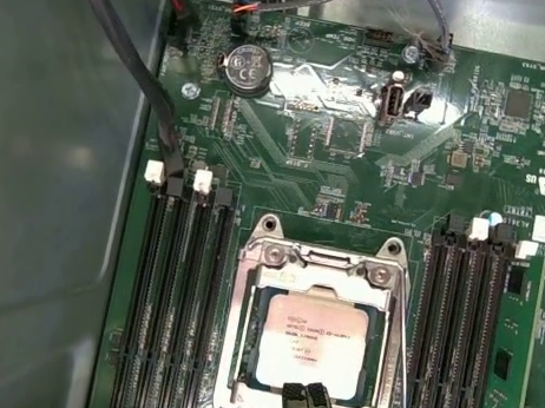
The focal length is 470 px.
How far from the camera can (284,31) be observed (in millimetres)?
212

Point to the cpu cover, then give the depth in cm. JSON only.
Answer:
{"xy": [319, 267], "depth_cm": 19.8}

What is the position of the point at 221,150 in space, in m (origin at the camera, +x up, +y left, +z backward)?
(0.024, 0.023, -0.210)

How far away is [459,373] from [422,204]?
0.074m

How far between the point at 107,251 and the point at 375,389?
0.422 ft

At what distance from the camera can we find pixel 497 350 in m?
0.188

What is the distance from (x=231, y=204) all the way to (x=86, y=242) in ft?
0.188

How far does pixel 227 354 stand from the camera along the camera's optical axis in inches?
7.95

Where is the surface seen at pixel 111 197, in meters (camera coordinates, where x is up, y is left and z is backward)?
(0.003, 0.067, -0.196)

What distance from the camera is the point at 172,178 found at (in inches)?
7.44

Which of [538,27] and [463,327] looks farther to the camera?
[538,27]

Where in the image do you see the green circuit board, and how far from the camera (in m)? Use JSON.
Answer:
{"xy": [324, 133], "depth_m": 0.208}

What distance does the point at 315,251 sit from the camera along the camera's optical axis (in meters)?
0.200

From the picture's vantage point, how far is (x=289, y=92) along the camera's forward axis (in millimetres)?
210

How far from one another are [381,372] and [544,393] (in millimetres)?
73

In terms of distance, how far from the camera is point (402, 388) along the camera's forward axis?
0.647 ft

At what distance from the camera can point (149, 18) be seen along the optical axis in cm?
19.8
